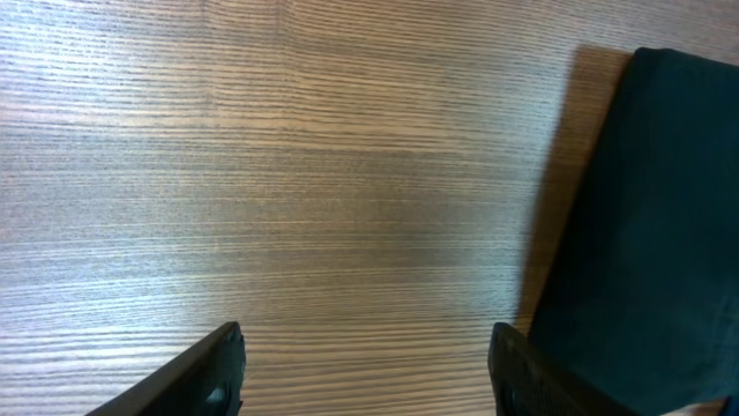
(1) From the wrist camera view, how far is the fabric located at <635, 324> from the fingertips? [cm] Format: JSON
Solution: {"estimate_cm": 25.0}
